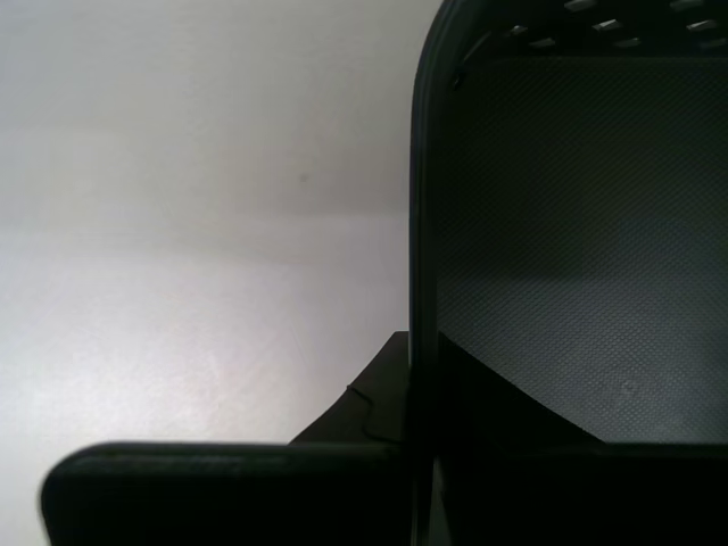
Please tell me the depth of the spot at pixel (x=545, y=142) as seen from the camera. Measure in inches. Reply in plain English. Measured from the camera, the spot at pixel (x=545, y=142) is 5.3 in away.
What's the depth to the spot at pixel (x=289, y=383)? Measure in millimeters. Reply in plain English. The camera is separated from the spot at pixel (x=289, y=383) by 157 mm.
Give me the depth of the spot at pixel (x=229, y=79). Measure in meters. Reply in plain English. From the lens, the spot at pixel (x=229, y=79) is about 0.141 m away.
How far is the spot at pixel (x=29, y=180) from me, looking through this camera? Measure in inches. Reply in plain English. Along the camera's viewing axis, the spot at pixel (x=29, y=180) is 5.9 in out.
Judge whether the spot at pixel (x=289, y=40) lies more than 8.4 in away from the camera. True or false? False
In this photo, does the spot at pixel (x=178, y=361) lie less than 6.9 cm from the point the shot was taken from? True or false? False
